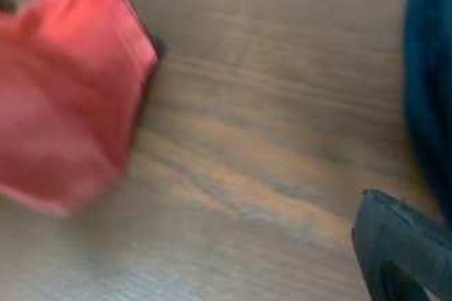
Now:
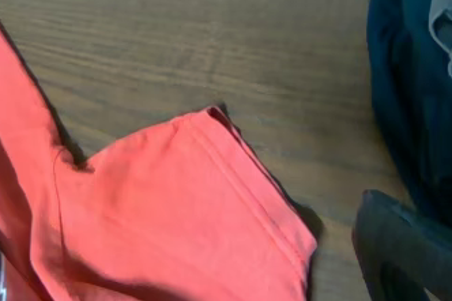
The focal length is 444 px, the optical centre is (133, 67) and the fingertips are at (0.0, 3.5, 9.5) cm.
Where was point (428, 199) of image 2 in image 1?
out of view
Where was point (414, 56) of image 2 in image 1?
[451, 61]
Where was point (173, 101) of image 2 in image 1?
[197, 92]
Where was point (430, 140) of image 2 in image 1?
out of view
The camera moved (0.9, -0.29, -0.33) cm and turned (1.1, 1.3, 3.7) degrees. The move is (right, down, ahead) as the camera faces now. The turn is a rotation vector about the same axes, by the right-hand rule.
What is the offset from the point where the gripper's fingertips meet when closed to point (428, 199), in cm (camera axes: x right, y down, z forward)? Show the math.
Same point in image 1: out of view, so can't triangulate
Estimated depth ≈ 20.8 cm
Right of the camera ≈ 14.0 cm
Down from the camera ≈ 6.3 cm
Offset = (right, down, depth) − fingertips = (14.0, 6.3, 20.8) − (0.0, 3.5, 9.5) = (14.0, 2.8, 11.3) cm
Is that point where the fingertips would close? no
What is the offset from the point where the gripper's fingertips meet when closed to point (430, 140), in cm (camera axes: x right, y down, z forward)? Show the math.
Same point in image 1: out of view, so can't triangulate
Estimated depth ≈ 20.6 cm
Right of the camera ≈ 14.0 cm
Down from the camera ≈ 3.5 cm
Offset = (right, down, depth) − fingertips = (14.0, 3.5, 20.6) − (0.0, 3.5, 9.5) = (14.0, 0.0, 11.1) cm
Is that point where the fingertips would close? no
